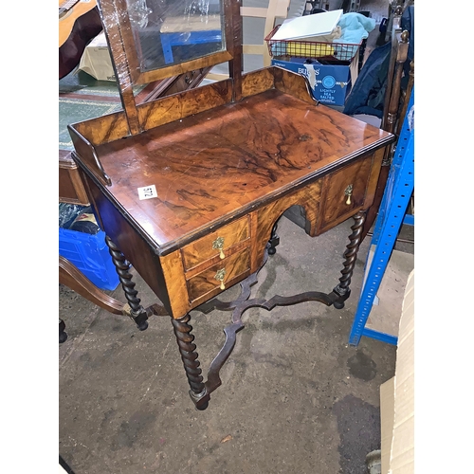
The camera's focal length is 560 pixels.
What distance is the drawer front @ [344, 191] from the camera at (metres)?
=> It's about 1.841 m away.
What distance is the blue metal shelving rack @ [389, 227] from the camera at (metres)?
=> It's about 1.792 m away.
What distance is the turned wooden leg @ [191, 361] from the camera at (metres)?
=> It's about 1.846 m away.
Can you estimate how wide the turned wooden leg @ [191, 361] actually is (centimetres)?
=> Around 4.8 cm, I'd say.
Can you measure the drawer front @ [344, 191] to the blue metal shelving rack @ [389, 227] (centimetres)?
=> Straight line: 18.3 cm.
